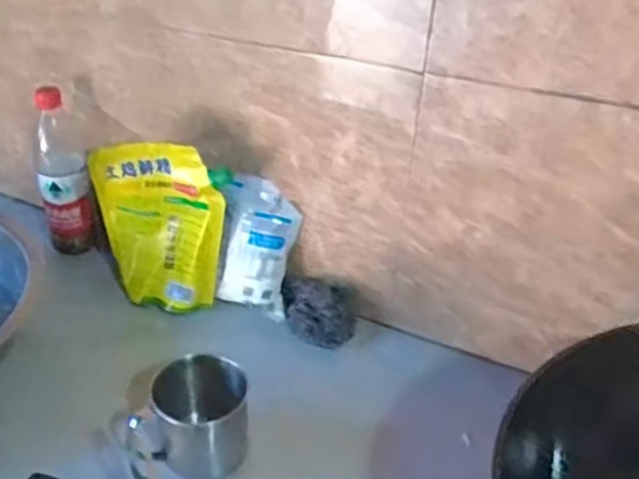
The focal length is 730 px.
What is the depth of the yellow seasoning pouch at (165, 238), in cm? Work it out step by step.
Edges: (165, 142), (165, 311)
Physical span ≈ 19.4 cm
Span in the image = 311 - 142 = 169 px
Depth = focal length × physical span / span in the image = 730 × 19.4 / 169 = 83.8 cm
